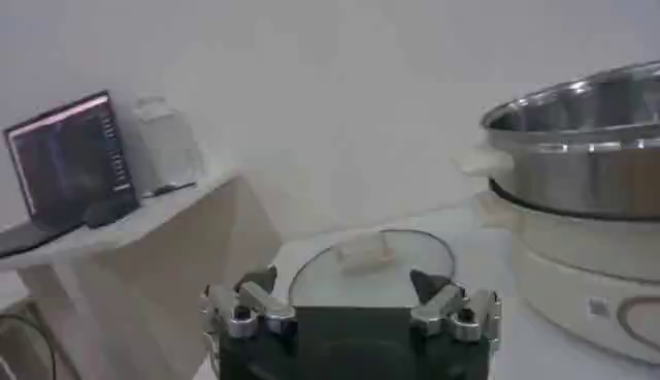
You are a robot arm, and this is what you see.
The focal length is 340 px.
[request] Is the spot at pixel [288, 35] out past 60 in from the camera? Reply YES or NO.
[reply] NO
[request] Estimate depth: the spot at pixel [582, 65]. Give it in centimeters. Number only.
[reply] 59.1
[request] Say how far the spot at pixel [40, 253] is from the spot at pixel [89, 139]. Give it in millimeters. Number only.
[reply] 364
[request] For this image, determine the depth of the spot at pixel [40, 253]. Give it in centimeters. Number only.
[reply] 55.7
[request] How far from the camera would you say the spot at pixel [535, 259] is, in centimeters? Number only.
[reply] 35.1
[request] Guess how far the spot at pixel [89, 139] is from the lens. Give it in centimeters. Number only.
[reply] 82.1
